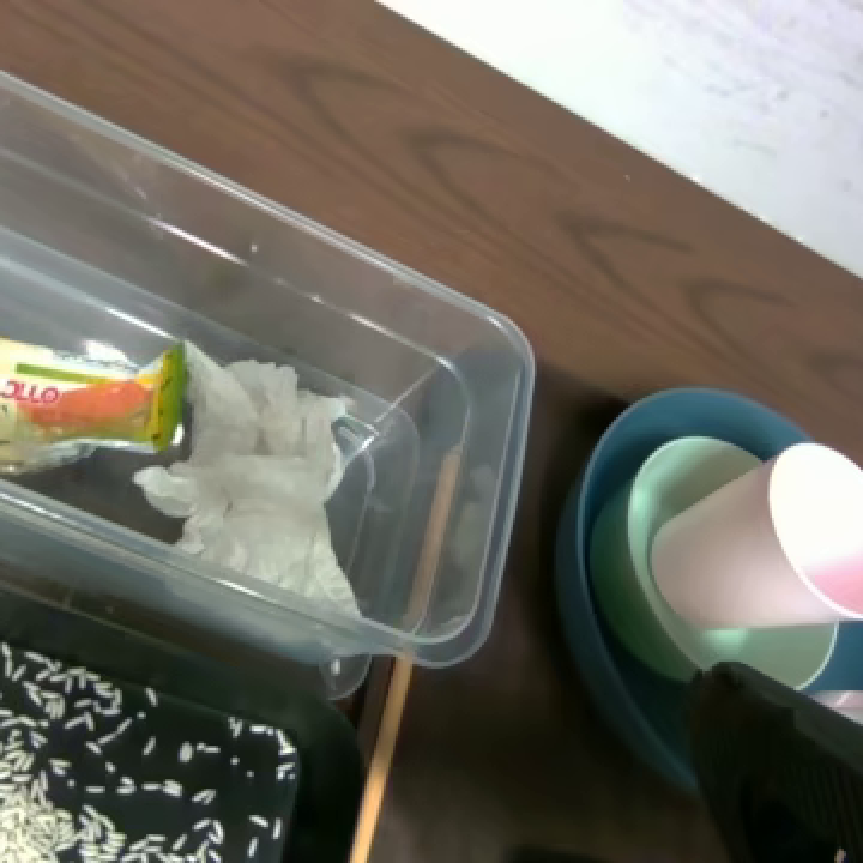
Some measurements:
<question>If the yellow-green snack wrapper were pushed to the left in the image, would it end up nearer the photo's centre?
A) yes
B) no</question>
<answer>B)</answer>
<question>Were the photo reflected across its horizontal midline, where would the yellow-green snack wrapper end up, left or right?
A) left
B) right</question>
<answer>A)</answer>
